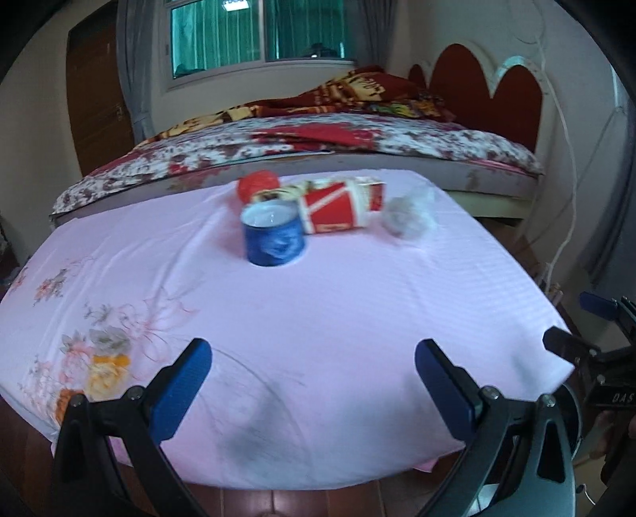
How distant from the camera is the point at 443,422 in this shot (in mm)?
136

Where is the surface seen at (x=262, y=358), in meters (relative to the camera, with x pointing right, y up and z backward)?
(-0.041, -0.073, -0.192)

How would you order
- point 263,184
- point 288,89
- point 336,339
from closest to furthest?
point 336,339
point 263,184
point 288,89

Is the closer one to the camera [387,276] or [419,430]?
[419,430]

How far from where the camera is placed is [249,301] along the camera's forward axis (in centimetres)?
24.2

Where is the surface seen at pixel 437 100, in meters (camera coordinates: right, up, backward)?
(0.793, 1.070, -1.088)

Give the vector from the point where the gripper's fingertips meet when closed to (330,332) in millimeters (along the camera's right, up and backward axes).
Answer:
(17, -19, -79)

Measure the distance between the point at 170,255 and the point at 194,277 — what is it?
0.078 metres

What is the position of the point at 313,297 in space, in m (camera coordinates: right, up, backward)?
(0.002, -0.026, -0.242)

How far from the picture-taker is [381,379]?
0.171 meters

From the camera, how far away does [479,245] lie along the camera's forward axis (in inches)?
11.55

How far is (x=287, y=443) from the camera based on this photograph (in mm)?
137

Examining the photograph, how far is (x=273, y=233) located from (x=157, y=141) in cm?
124.7

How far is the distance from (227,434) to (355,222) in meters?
0.273

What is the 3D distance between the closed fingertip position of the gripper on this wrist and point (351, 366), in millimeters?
74

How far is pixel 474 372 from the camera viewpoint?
160 mm

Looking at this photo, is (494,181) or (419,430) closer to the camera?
(419,430)

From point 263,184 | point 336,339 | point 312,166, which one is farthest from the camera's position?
point 312,166

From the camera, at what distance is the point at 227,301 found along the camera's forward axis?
0.242 m

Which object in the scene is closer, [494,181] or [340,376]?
[340,376]

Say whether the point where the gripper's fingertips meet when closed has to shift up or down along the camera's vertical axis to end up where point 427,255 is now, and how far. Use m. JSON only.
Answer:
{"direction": "up", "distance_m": 0.054}

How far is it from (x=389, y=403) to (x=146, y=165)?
0.742 m

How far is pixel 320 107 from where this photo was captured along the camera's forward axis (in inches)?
45.80

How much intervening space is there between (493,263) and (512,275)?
0.033 metres

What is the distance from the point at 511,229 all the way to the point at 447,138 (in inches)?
21.99

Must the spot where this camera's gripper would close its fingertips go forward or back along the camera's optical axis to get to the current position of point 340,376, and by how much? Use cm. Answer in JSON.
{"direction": "forward", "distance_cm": 4.7}

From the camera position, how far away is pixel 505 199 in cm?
68.7
